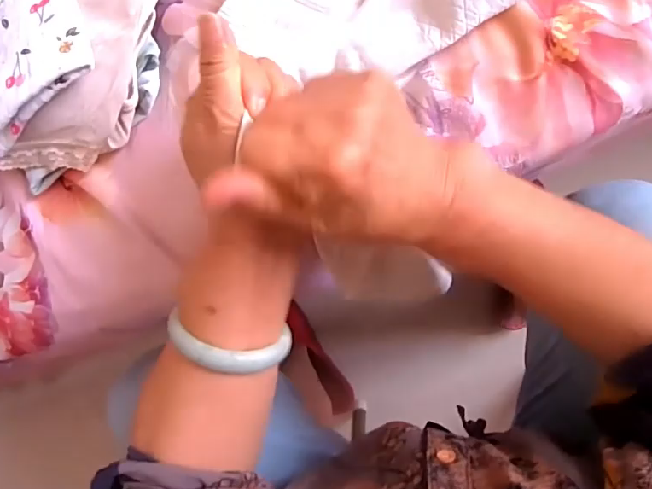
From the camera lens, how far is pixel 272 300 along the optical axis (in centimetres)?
30.9

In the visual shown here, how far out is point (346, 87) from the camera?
24.3 centimetres

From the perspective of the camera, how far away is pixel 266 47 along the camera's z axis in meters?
0.345

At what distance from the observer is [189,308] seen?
30.4 centimetres

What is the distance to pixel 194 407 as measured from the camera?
0.993 ft

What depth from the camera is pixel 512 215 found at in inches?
10.58

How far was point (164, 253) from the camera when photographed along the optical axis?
14.29 inches

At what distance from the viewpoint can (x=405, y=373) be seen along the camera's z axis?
0.857 meters

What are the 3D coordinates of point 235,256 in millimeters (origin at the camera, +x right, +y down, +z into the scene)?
(-49, 7, 283)

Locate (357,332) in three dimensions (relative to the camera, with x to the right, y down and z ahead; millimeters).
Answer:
(51, 144, 852)

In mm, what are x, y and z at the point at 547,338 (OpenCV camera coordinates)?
(175, 80, 391)

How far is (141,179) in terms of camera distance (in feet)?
1.188
